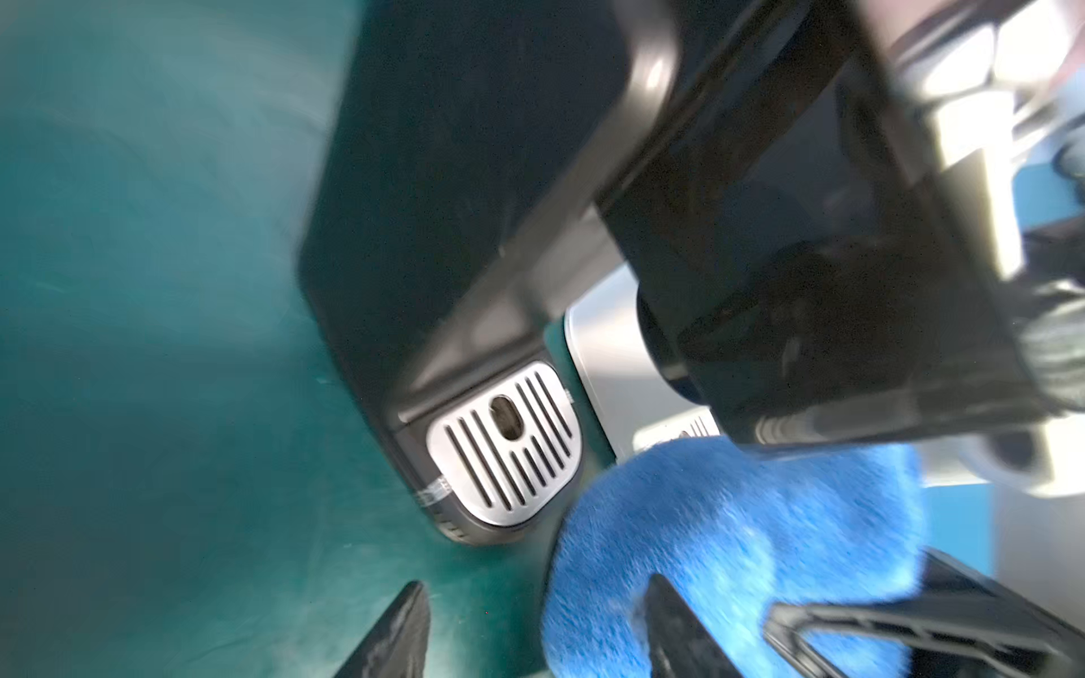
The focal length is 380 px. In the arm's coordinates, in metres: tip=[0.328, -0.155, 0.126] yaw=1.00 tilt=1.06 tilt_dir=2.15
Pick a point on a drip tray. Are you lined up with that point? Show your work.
Drip tray: at (505, 445)
Where the gripper would land if lowered vertically: (397, 554)
Error right in the picture ~ 0.046 m
Error up in the picture ~ 0.049 m
Picture right, in the arm's axes = (cos(yaw), sin(yaw)) = (cos(1.00), sin(1.00)) = (0.540, 0.841)
Picture up, in the arm's axes = (-sin(yaw), cos(yaw)) = (-0.841, 0.540)
Move = error right * picture right + error up * picture up = 0.046 * (0.540, 0.841) + 0.049 * (-0.841, 0.540) = (-0.016, 0.065) m
Goal = tip + move = (0.328, -0.155) + (-0.016, 0.065) = (0.312, -0.090) m
Length of the move = sqrt((-0.016)**2 + 0.065**2) = 0.067 m
Lined up (within 0.02 m)? 0.067 >= 0.02, so no
